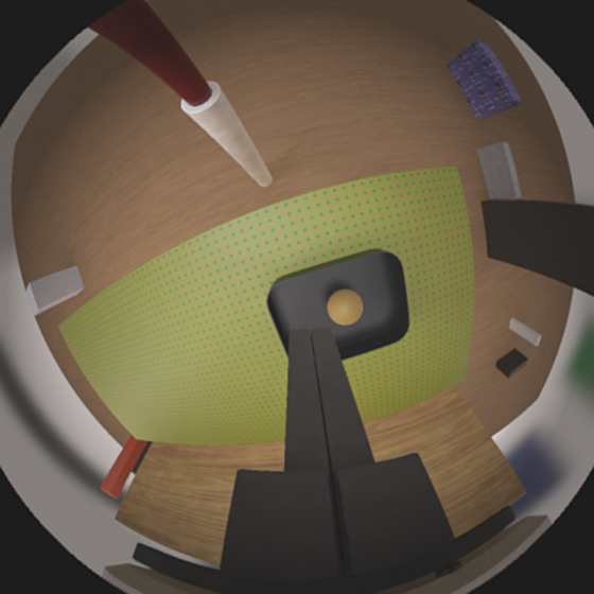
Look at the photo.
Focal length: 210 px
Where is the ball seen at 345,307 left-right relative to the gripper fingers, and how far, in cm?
7.8 centimetres right.
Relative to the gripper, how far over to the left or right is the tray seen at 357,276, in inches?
4.5 inches right.
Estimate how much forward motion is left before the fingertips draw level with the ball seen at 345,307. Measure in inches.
8.9 inches.
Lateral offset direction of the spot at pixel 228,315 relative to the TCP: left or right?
Left.
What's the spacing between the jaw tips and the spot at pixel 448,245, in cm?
44.3 centimetres.
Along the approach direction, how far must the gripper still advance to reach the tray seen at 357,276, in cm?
28.8 centimetres.
